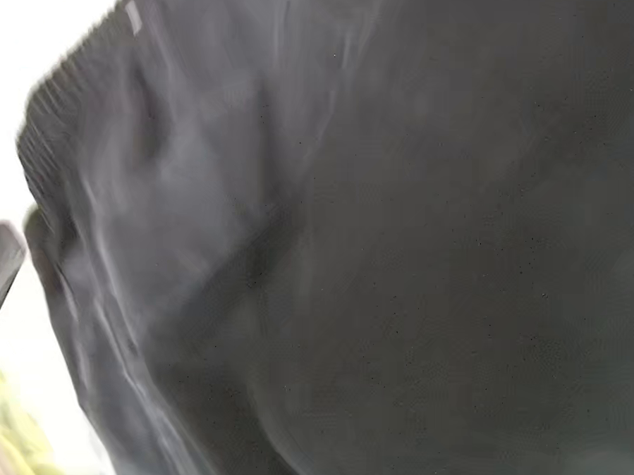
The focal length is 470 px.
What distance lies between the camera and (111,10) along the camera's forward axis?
186mm

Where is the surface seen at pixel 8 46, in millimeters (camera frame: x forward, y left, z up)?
(438, 306, 177)

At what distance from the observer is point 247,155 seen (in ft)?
0.475

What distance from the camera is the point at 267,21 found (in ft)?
0.490

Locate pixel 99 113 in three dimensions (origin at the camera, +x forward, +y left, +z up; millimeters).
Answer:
(181, 87, 46)

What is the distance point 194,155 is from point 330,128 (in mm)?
47

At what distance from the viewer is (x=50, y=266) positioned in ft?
0.646

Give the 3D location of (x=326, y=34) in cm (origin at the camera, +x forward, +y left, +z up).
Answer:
(13.8, -0.2, 5.3)

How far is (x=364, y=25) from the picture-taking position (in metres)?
0.132

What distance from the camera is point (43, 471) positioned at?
0.767 ft

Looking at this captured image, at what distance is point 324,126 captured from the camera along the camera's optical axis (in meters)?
0.137

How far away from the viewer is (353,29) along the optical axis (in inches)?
5.26

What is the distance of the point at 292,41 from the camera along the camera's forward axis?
14.3 centimetres
